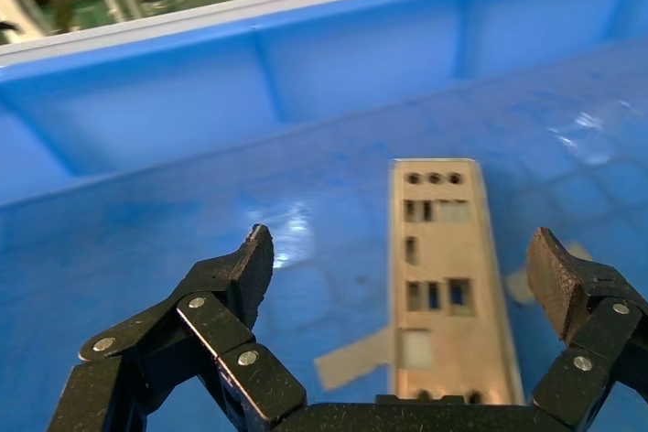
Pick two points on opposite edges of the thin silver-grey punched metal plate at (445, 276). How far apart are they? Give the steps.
Physical size ≈ 4.7 cm
Edge pixels: (388, 283), (499, 279)
Size in pixels = √((499 − 388)² + (283 − 279)²) = 111 px
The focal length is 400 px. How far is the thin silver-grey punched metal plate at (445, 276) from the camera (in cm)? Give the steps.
Depth = focal length × physical size ÷ size in pixels = 400 × 4.7 ÷ 111 = 16.9 cm
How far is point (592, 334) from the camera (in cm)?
9.5
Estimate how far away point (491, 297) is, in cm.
16.2
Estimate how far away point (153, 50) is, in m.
0.199
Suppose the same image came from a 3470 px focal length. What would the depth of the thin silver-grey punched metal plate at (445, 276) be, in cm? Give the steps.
Depth = focal length × physical size ÷ size in pixels = 3470 × 4.7 ÷ 111 = 146.9 cm
